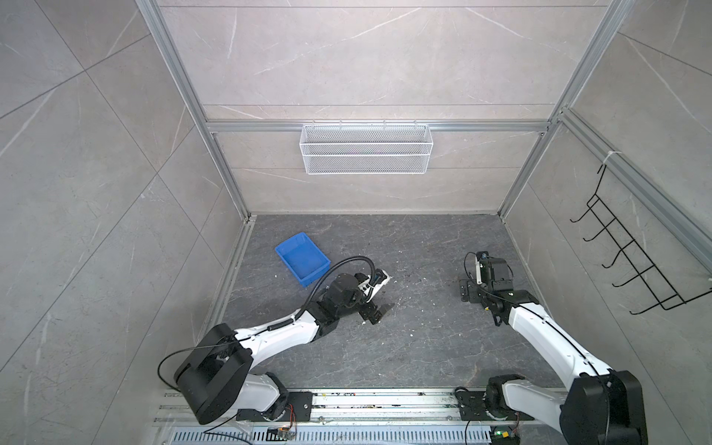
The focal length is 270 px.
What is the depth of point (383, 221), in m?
1.210
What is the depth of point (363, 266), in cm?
105.5
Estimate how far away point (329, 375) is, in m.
0.807
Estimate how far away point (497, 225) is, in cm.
120.8
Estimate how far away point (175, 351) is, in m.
0.418
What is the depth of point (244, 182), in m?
1.143
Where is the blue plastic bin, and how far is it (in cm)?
(309, 264), 107.6 cm
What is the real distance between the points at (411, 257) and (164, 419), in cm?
91.5
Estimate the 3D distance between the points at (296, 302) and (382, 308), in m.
0.367
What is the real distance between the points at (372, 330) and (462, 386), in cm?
30.5
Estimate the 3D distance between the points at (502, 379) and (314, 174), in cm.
82.7
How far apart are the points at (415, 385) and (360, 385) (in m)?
0.160
